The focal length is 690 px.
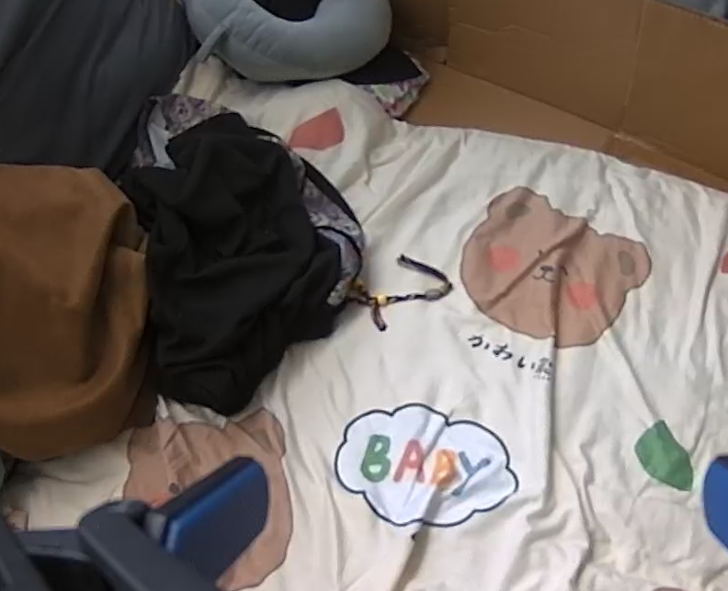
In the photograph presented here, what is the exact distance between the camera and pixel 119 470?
648mm

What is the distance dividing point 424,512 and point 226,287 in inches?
11.50

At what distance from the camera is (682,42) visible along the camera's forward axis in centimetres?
74.2

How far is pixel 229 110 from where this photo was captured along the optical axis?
84.8 centimetres

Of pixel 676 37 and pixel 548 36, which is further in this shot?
pixel 548 36

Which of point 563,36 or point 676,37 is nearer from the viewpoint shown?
point 676,37

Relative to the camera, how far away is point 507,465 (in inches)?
24.14

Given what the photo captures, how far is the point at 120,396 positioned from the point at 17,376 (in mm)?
108

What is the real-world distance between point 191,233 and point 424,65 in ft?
1.726

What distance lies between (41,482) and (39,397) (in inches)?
4.11

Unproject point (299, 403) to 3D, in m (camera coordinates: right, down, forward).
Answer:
(-0.067, 0.108, 0.681)

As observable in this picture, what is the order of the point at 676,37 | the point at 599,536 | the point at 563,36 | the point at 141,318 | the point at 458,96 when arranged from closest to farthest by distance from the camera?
1. the point at 599,536
2. the point at 141,318
3. the point at 676,37
4. the point at 563,36
5. the point at 458,96

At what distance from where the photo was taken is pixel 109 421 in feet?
2.103

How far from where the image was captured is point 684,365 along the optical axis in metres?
0.652

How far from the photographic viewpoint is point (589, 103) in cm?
90.4

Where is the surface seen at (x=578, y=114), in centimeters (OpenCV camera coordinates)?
(30.8, -26.7, 93.3)

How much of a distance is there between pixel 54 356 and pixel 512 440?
45.2cm

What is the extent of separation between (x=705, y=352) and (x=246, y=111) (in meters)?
0.636

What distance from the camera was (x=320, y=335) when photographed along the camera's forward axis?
0.724m

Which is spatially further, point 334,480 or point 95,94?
point 95,94

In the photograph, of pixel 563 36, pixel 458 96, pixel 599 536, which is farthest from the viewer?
pixel 458 96

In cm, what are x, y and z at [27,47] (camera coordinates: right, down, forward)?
(-40.7, -28.5, 69.3)

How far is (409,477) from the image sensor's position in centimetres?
61.6
